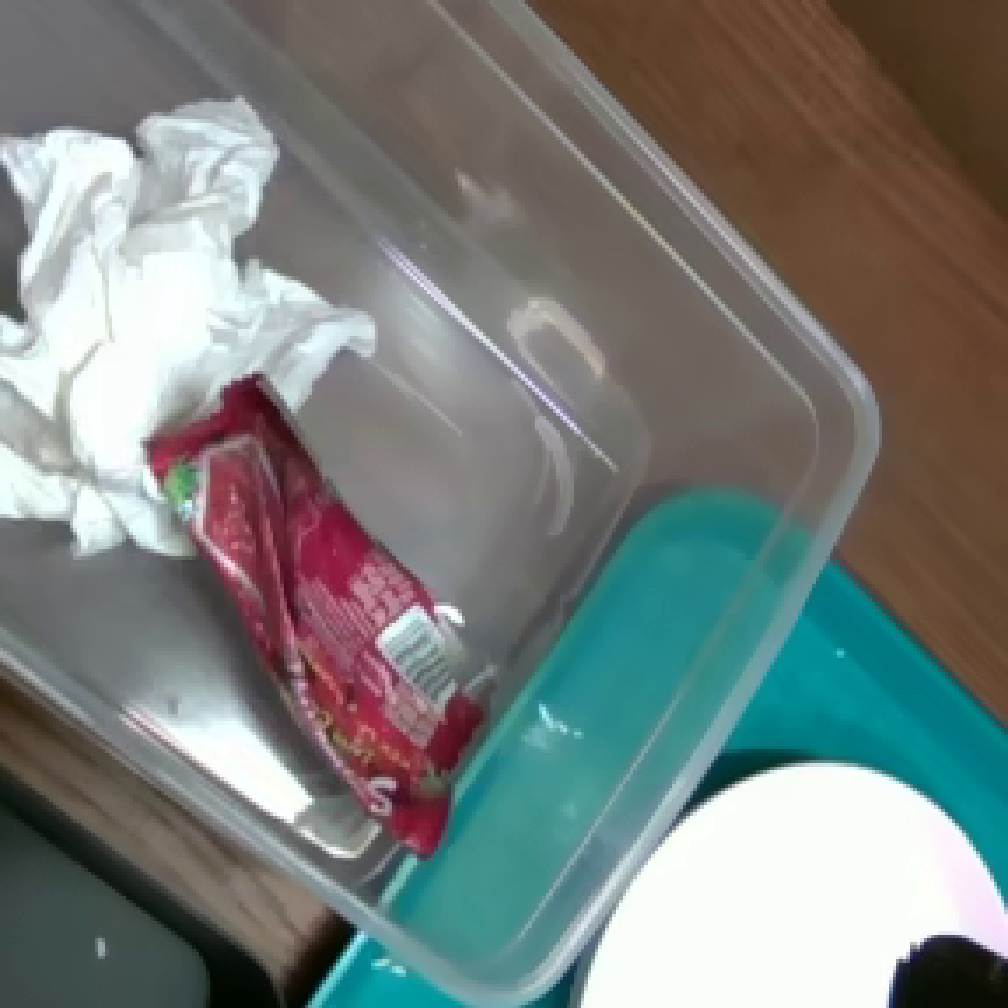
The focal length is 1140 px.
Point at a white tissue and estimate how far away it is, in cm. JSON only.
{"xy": [152, 323], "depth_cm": 27.5}
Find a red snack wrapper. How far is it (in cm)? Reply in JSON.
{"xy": [337, 610], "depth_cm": 31.0}
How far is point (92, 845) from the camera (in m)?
0.314
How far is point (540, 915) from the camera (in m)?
0.258
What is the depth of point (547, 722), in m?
0.363
